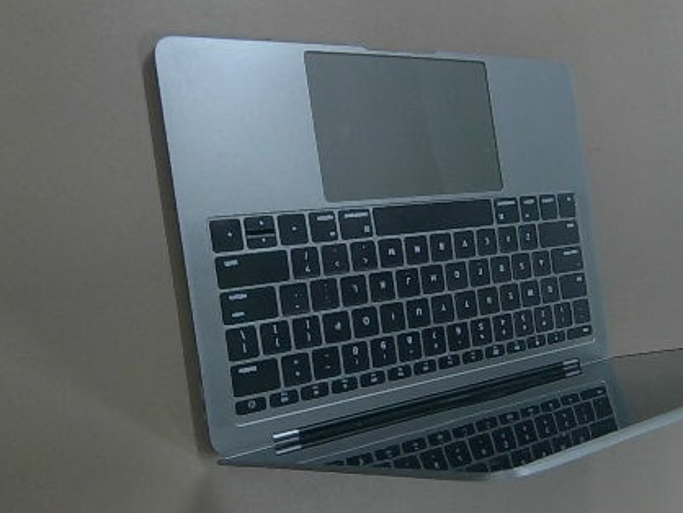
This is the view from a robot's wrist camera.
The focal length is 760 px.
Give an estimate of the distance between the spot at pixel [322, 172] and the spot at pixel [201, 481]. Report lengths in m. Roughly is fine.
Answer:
approx. 0.18 m
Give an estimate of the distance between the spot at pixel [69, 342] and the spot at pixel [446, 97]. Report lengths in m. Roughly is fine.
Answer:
approx. 0.27 m
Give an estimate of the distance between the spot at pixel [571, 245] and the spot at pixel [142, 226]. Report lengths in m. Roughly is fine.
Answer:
approx. 0.30 m
